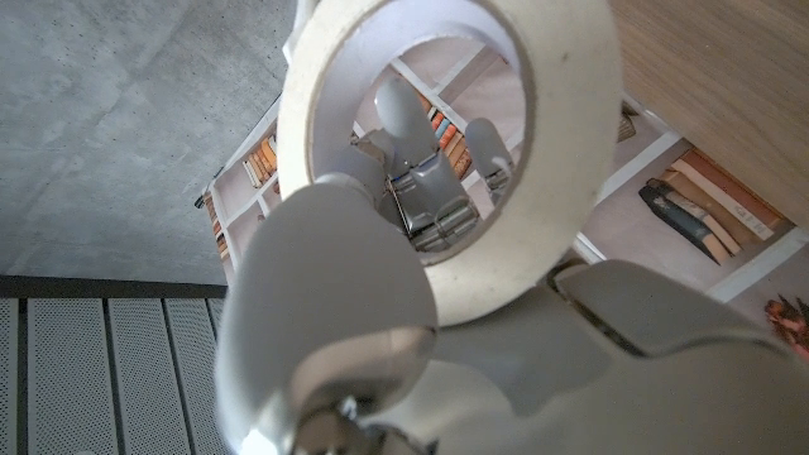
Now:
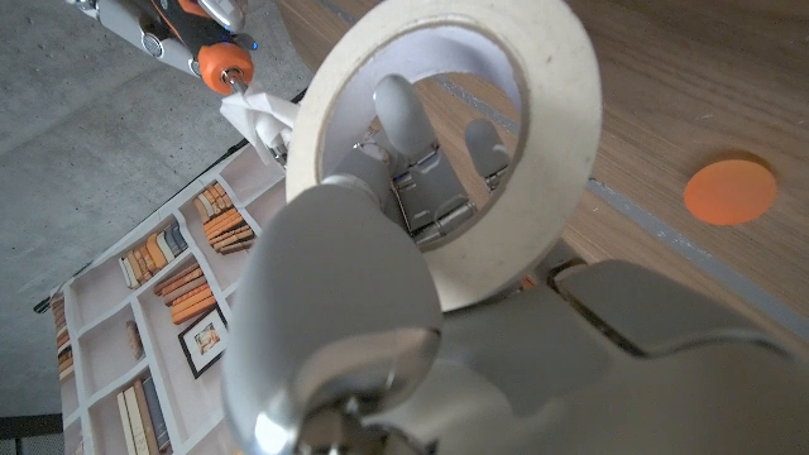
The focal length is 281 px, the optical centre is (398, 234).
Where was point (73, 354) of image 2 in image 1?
[226, 239]
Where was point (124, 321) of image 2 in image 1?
[256, 215]
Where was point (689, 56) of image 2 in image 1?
out of view
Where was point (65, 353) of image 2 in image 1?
[220, 238]
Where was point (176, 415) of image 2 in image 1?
hidden
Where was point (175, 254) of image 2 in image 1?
hidden
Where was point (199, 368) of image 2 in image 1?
hidden
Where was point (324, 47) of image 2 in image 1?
out of view
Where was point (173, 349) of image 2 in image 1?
hidden
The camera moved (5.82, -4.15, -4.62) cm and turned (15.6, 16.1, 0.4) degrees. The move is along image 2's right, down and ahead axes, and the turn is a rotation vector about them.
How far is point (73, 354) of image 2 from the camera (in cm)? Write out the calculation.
In image 1: (226, 239)
Lens distortion: small, but non-square pixels can throw off triangulation
Estimated depth ≈ 62.9 cm
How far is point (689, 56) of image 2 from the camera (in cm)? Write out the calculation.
In image 1: out of view, so can't triangulate
Estimated depth ≈ 19.0 cm
